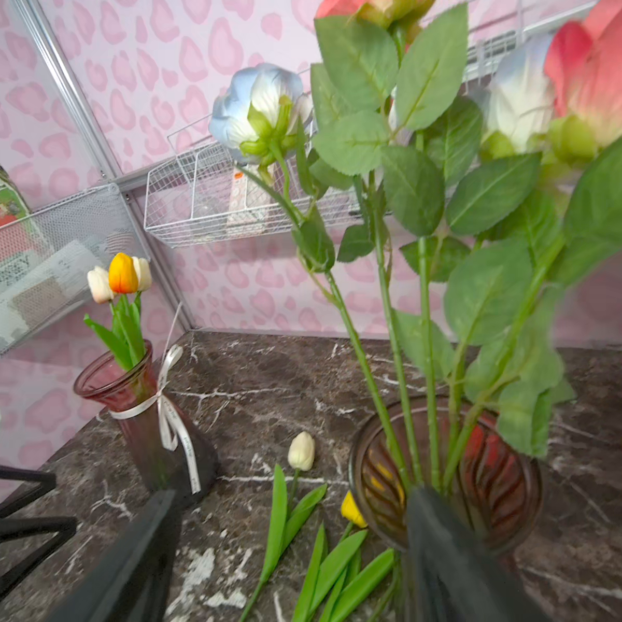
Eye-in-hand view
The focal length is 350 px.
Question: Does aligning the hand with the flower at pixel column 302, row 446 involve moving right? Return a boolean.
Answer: True

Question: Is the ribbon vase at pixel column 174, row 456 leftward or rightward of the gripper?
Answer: Left.

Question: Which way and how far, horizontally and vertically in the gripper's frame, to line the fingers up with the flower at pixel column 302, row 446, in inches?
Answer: Right: 0.7 in; down: 10.9 in.

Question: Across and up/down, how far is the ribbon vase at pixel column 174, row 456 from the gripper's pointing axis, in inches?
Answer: Left: 6.0 in; down: 10.9 in.

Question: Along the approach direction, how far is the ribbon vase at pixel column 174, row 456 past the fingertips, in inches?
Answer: 10.6 in.

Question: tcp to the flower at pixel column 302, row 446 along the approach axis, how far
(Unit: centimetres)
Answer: 28.7 cm.

